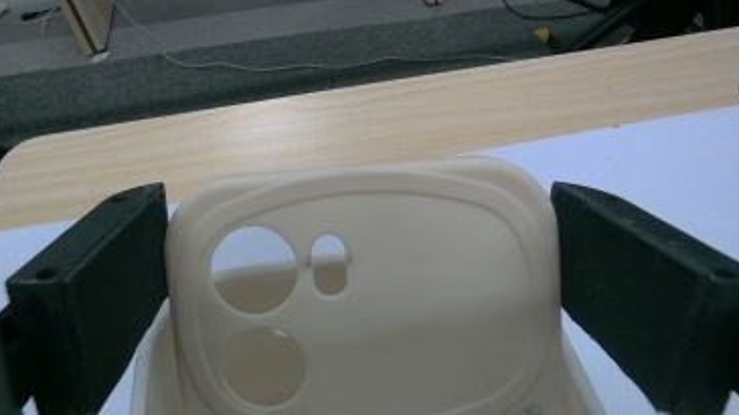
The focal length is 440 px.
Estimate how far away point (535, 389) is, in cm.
8.5
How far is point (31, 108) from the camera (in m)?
1.349
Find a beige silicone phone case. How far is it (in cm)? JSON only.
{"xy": [363, 278], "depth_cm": 8.5}
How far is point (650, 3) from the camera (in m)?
1.151
